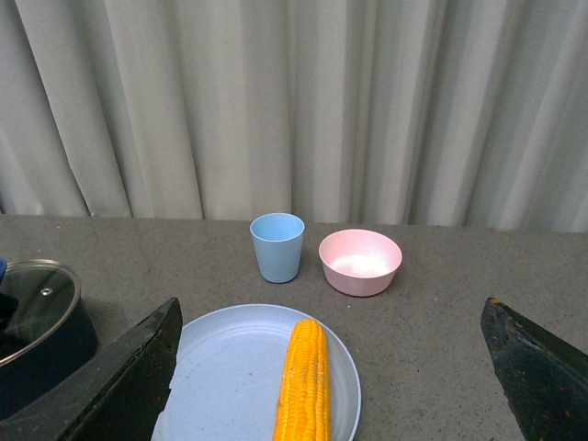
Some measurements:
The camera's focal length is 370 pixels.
Carrying the corn to the pot located at column 48, row 334 means a horizontal move to the left in the frame.
In image terms, the vertical direction the pot located at column 48, row 334 must move to reach the corn is down.
